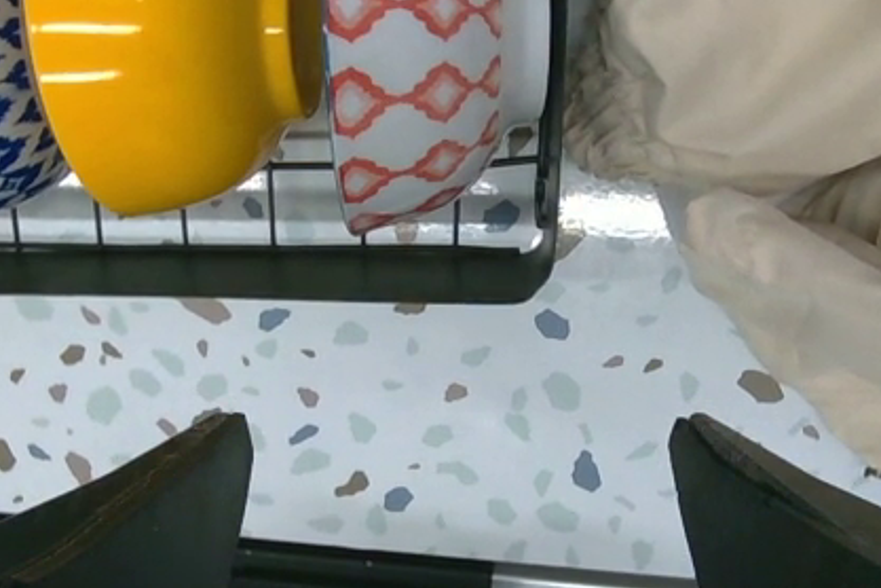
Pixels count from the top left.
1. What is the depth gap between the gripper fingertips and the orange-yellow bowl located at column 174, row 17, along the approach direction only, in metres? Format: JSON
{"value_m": 0.11}
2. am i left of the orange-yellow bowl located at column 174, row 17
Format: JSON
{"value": false}
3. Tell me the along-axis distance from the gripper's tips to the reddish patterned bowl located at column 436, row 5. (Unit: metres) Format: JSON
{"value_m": 0.11}
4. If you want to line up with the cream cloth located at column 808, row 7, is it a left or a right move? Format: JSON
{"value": "right"}
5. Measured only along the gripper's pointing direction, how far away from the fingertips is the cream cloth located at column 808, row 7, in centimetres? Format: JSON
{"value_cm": 14}
